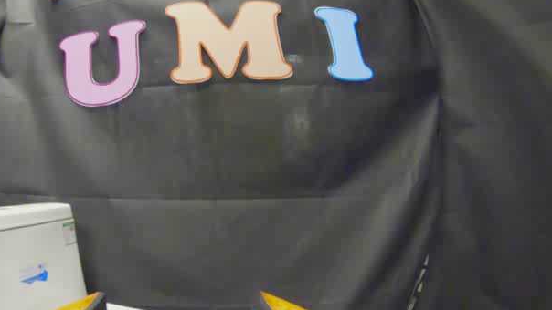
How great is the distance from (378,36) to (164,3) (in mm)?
664

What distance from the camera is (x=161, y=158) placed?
2.476ft

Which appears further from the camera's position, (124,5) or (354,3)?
(354,3)

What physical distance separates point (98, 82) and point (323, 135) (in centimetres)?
66.3

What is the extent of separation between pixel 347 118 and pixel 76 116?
78.2cm

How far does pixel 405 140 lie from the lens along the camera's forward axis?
87.4cm

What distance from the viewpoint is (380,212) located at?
2.752 feet

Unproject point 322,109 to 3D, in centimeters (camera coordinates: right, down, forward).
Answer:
(13.2, -14.3, 82.2)

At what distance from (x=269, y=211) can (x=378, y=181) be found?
342mm

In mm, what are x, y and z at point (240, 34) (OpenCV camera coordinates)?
(-75, -388, 773)

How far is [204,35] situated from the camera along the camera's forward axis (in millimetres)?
755

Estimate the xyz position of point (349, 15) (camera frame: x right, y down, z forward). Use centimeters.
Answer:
(26.9, -50.5, 84.8)

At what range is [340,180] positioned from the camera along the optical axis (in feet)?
2.73

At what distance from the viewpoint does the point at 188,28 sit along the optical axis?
0.75 metres

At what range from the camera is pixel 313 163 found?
817 mm

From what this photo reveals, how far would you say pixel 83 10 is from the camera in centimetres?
71.4

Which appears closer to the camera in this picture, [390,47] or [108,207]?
[108,207]

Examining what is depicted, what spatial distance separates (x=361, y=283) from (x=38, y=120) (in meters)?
1.14

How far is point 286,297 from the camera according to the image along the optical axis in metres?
0.78

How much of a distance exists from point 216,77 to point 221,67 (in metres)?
0.04

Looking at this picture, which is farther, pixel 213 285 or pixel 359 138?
pixel 359 138
